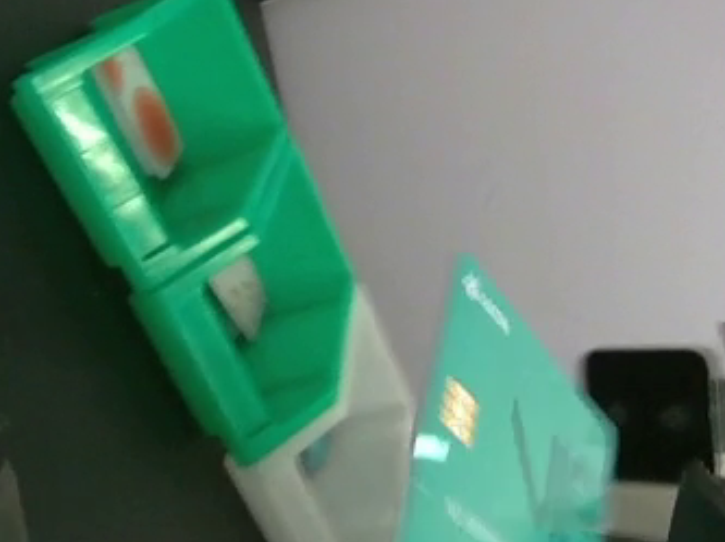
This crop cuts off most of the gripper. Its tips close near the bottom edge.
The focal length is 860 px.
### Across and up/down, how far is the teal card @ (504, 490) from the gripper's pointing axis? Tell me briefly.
Shift 2.7 centimeters right and 3.7 centimeters down.

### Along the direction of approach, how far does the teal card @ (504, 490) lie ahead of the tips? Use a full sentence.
The forward offset of the teal card @ (504, 490) from the gripper's fingertips along the gripper's axis is 4.4 centimeters.

